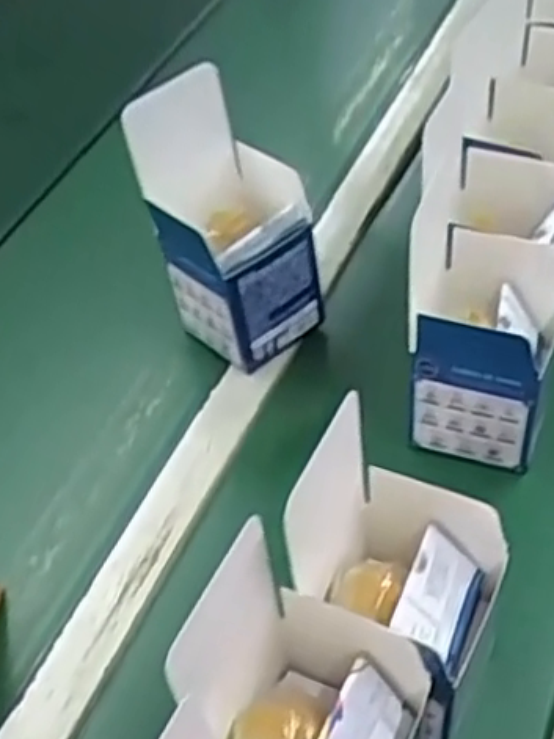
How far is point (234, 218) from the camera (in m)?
0.614
